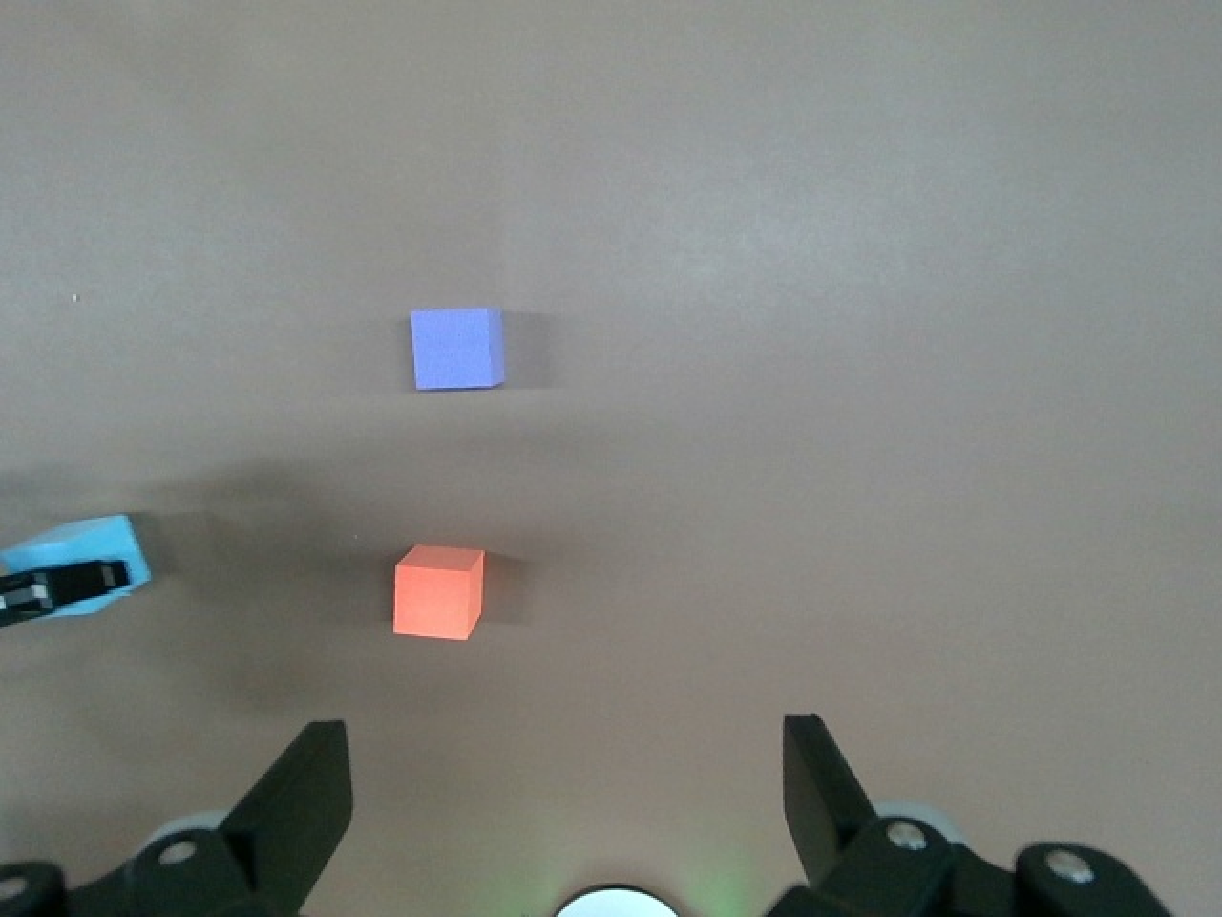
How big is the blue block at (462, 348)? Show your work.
Real size ≈ 6.9 cm
Edge pixels: (413, 348), (503, 348)
Size in pixels = 503 - 413 = 90 px
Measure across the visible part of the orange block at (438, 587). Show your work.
Real size ≈ 7.9 cm
Edge pixels: (434, 637), (442, 546)
Size in pixels = sqrt((442 - 434)^2 + (637 - 546)^2) = 91 px
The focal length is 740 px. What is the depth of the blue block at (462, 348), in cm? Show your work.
Distance from the camera = focal length * real size / size in pixels = 740 * 6.9 / 90 = 56.7 cm
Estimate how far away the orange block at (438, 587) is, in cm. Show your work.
Distance from the camera = focal length * real size / size in pixels = 740 * 7.9 / 91 = 64.2 cm
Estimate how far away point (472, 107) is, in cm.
58.4
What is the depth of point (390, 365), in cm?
62.8
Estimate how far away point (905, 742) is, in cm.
68.1
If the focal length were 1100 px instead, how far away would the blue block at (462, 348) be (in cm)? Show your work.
Distance from the camera = focal length * real size / size in pixels = 1100 * 6.9 / 90 = 84.3 cm
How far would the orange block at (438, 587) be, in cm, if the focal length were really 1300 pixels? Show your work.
Distance from the camera = focal length * real size / size in pixels = 1300 * 7.9 / 91 = 112.9 cm
